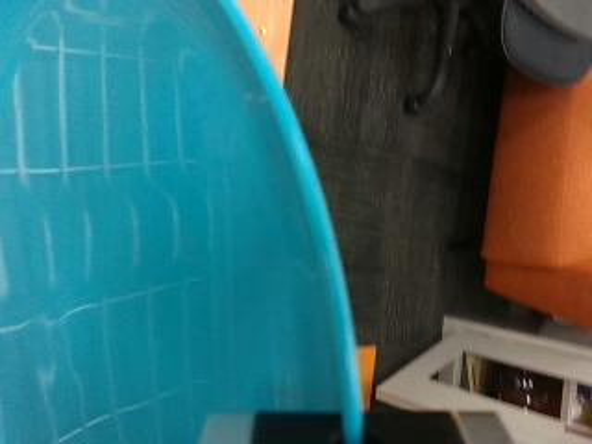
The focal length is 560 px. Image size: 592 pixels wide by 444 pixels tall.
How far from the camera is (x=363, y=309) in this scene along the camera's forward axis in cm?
171.8

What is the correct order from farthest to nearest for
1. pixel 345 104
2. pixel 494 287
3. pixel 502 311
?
pixel 502 311 → pixel 494 287 → pixel 345 104

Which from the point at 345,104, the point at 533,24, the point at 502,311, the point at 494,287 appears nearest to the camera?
the point at 533,24

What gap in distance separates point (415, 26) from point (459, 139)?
431 mm

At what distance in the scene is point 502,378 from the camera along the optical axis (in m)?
1.969

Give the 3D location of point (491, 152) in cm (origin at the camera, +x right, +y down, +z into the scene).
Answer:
(68.8, -25.3, 210.7)

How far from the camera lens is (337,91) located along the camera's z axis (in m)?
1.576

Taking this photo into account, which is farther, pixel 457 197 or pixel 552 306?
pixel 457 197

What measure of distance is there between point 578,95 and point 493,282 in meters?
0.619

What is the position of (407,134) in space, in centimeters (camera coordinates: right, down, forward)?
(32.4, -27.5, 179.4)

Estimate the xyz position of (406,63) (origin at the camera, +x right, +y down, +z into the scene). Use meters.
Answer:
(0.310, -0.486, 1.756)

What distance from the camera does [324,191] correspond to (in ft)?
5.165

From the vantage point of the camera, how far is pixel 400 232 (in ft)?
5.933

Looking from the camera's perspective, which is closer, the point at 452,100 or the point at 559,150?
the point at 559,150

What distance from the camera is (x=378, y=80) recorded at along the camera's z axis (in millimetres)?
1683

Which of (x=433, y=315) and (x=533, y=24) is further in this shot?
(x=433, y=315)

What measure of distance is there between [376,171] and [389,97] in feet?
0.752

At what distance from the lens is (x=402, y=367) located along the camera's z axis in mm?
1860

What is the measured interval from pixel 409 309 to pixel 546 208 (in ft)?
1.740

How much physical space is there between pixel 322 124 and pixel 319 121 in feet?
0.053

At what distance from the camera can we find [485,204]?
2.120 meters

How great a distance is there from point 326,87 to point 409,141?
1.287 feet

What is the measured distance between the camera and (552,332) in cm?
222.3
